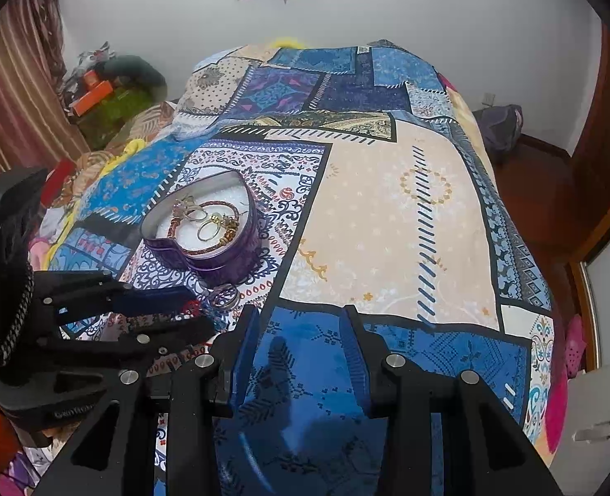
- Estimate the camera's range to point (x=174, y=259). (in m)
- Roughly 0.177 m.
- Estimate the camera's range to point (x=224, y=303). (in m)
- Roughly 0.165 m.
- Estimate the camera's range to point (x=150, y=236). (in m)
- Roughly 0.180 m.
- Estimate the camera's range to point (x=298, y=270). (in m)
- Roughly 0.181 m.
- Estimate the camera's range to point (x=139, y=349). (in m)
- Roughly 0.100 m.
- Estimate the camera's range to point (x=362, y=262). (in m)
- Roughly 0.181 m.
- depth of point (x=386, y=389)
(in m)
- I'd say 0.068 m.
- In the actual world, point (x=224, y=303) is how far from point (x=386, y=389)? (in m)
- It's about 0.126 m.
